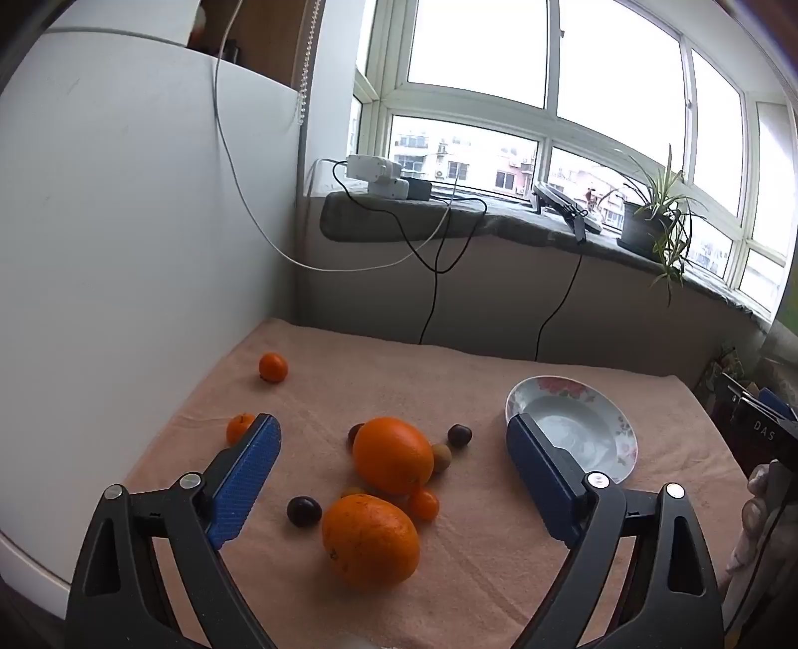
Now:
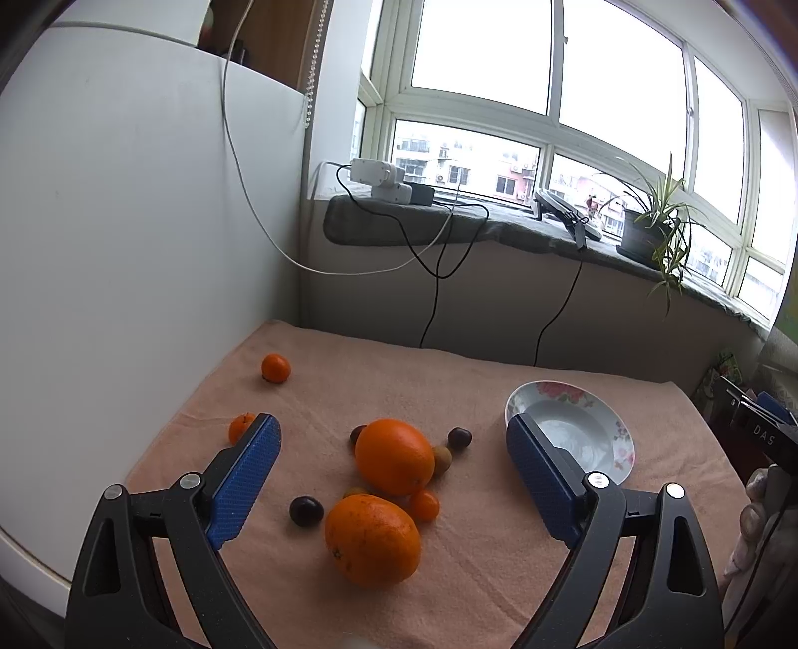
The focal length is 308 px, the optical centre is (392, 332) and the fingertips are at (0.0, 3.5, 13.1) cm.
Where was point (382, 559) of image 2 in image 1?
[379, 560]
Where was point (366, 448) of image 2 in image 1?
[364, 447]
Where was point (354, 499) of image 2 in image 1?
[351, 499]
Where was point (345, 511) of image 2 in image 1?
[341, 512]
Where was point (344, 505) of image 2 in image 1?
[340, 506]
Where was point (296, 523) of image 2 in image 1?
[294, 524]
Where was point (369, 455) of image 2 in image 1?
[366, 454]
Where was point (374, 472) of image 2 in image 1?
[372, 471]
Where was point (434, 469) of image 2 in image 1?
[433, 467]
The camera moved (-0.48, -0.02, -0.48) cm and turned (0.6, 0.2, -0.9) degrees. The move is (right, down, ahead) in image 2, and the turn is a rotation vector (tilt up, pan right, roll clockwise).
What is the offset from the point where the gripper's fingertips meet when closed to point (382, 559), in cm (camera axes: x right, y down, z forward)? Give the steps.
In image 1: (379, 560)
Lens distortion: too large to triangulate
Depth ≈ 14.7 cm
Right of the camera ≈ -0.6 cm
Down from the camera ≈ 13.5 cm
From the fingertips = (right, down, depth) − fingertips = (-0.6, 13.5, 14.7) − (0.0, 3.5, 13.1) = (-0.6, 10.0, 1.6) cm
Between the fingers? no
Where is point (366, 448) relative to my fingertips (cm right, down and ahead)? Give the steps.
In image 1: (364, 447)
Lens distortion: small
Without the rotation = (364, 447) rotated by (-0.6, -0.2, 0.9) degrees = (361, 450)
Parallax in x = 361 − 366 = -5 px, too small to triangulate
Depth ≈ 24.3 cm
Right of the camera ≈ -2.2 cm
Down from the camera ≈ 9.6 cm
From the fingertips = (right, down, depth) − fingertips = (-2.2, 9.6, 24.3) − (0.0, 3.5, 13.1) = (-2.2, 6.1, 11.2) cm
Between the fingers? no
